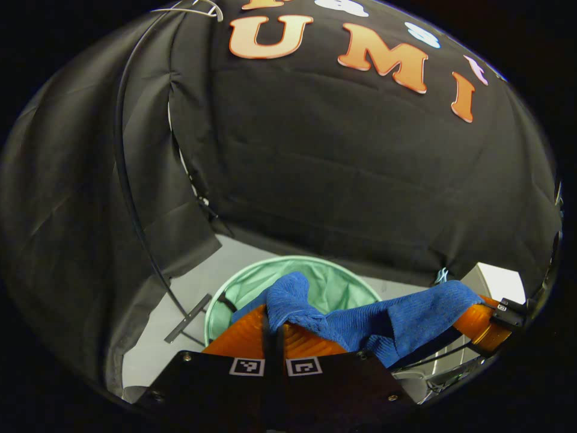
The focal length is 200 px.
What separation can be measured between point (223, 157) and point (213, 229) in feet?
1.664

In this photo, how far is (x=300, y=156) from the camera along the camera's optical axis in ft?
2.561

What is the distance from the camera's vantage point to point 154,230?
2.484ft

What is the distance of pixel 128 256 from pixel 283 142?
876 millimetres

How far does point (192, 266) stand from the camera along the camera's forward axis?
0.859 metres

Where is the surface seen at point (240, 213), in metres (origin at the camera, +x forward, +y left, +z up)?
(1.046, 0.266, 0.021)

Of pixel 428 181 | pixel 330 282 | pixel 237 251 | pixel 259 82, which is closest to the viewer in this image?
pixel 330 282

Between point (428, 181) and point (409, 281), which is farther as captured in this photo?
point (409, 281)

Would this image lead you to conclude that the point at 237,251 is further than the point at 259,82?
Yes

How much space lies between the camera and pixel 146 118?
54.1 centimetres

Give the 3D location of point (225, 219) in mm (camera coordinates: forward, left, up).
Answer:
(1100, 377, -18)

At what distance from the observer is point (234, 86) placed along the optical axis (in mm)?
587

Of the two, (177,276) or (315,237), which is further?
(315,237)

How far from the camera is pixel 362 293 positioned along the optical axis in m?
0.421

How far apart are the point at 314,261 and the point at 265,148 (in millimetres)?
582

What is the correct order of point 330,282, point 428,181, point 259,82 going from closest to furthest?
point 330,282 < point 259,82 < point 428,181

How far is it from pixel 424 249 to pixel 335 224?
65.3 cm

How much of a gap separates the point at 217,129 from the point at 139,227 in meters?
0.616

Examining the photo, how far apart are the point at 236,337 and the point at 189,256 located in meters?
0.950

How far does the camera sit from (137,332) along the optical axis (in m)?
0.450

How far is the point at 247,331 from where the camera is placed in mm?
95

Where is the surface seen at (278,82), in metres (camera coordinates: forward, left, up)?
(0.565, 0.026, 0.584)

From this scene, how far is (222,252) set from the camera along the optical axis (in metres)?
0.993
